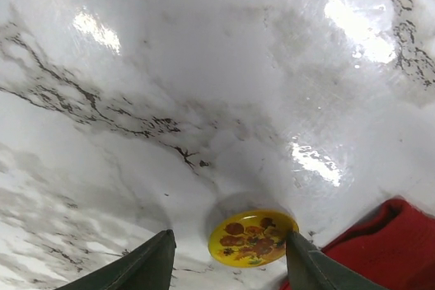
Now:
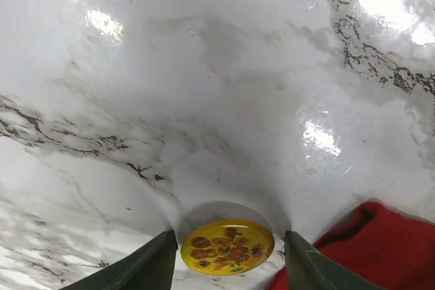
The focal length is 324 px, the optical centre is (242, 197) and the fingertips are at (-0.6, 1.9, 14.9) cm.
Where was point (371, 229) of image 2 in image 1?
[395, 225]
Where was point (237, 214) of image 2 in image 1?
[271, 205]
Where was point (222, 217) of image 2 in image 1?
[256, 207]
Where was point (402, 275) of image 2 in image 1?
[414, 272]
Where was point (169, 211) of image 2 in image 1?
[206, 199]
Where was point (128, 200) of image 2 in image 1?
[168, 186]
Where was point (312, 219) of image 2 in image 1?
[340, 213]
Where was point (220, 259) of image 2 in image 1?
[245, 248]
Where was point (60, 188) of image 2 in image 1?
[101, 169]
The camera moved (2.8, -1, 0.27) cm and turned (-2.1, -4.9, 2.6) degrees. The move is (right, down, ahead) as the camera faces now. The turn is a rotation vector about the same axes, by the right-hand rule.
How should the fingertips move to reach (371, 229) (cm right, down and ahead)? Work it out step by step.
Same point in image 1: (395, 225)
Lens distortion: small
With the camera's turn undone = (395, 225) rotated by (2.1, 4.9, -2.6) degrees = (431, 206)
Shift in x = 431 - 371 = 60 px
Pixels from centre = 431 - 242 = 189 px
Depth = (focal length * move right - pixels from centre * move ahead) / shift = (324 * 2.8 - 189 * 0.27) / 60 = (907.2 - 51.03) / 60 = 856.17 / 60 = 14.3 cm
Right of the camera = (x - centre x) * depth / focal length = (371 - 242) * 14.3 / 324 = 5.7 cm
Down from the camera = (y - centre y) * depth / focal length = (229 - 197) * 14.3 / 324 = 1.4 cm
Offset = (right, down, depth) - fingertips = (5.7, 1.4, 14.3) - (-0.6, 1.9, 14.9) = (6.3, -0.5, -0.6) cm
If I closed now, would that point be between the fingertips? no
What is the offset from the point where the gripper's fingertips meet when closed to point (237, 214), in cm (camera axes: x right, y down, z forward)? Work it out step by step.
Same point in image 1: (271, 205)
Lens distortion: small
With the camera's turn undone = (271, 205) rotated by (2.1, 4.9, -2.6) degrees = (299, 191)
Shift in x = 299 - 237 = 62 px
Pixels from centre = 299 - 242 = 57 px
Depth = (focal length * move right - pixels from centre * move ahead) / shift = (324 * 2.8 - 57 * 0.27) / 62 = (907.2 - 15.39) / 62 = 891.81 / 62 = 14.4 cm
Right of the camera = (x - centre x) * depth / focal length = (237 - 242) * 14.4 / 324 = -0.2 cm
Down from the camera = (y - centre y) * depth / focal length = (214 - 197) * 14.4 / 324 = 0.8 cm
Offset = (right, down, depth) - fingertips = (-0.2, 0.8, 14.4) - (-0.6, 1.9, 14.9) = (0.4, -1.1, -0.5) cm
If I closed now, would that point be between the fingertips? maybe
